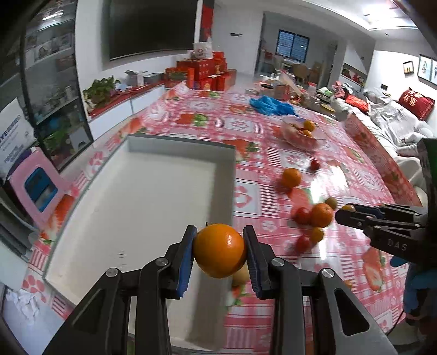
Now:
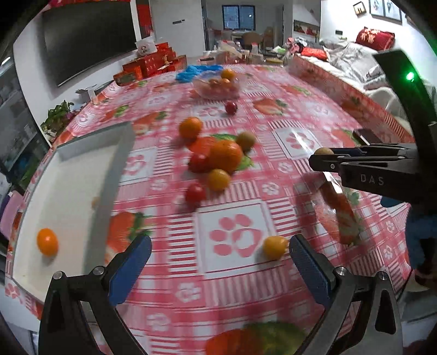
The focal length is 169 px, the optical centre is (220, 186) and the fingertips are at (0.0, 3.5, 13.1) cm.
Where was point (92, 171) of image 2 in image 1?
[188, 184]
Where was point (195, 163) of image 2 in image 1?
[302, 216]
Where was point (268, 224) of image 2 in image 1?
[339, 272]
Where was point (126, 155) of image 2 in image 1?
[232, 183]
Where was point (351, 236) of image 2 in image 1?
[377, 286]
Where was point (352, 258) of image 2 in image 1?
[375, 300]
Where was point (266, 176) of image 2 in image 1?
[340, 236]
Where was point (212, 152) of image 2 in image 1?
[314, 210]
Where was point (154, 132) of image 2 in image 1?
[250, 165]
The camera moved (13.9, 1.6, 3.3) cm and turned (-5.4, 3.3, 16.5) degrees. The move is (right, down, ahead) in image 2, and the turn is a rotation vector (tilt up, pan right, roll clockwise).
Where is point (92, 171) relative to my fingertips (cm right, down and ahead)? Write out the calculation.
In image 1: (188, 184)
Lens distortion: too large to triangulate
Depth by eye ≈ 22.1 cm
Right of the camera ≈ -21.1 cm
Down from the camera ≈ -2.6 cm
From the fingertips = (right, down, depth) − fingertips = (-21.1, -2.6, 22.1) − (0.0, 3.5, 13.1) = (-21.1, -6.1, 9.0) cm
Between the fingers? no
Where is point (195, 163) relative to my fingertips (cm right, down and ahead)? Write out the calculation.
In image 1: (302, 216)
Lens distortion: too large to triangulate
Depth by eye ≈ 19.4 cm
Right of the camera = (x − centre x) × depth ÷ focal length = (195 − 220) × 19.4 ÷ 169 = -2.9 cm
Down from the camera = (y − centre y) × depth ÷ focal length = (163 − 186) × 19.4 ÷ 169 = -2.6 cm
From the fingertips = (right, down, depth) − fingertips = (-2.9, -2.6, 19.4) − (0.0, 3.5, 13.1) = (-2.9, -6.1, 6.3) cm
Between the fingers? no
